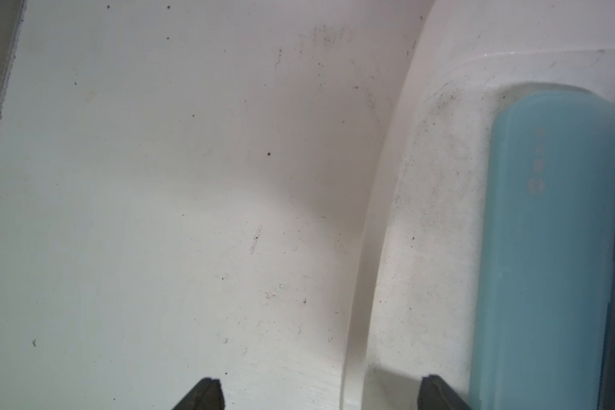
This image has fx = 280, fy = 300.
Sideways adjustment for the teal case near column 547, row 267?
6 in to the right.
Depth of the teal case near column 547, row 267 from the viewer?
Approximately 7 in.
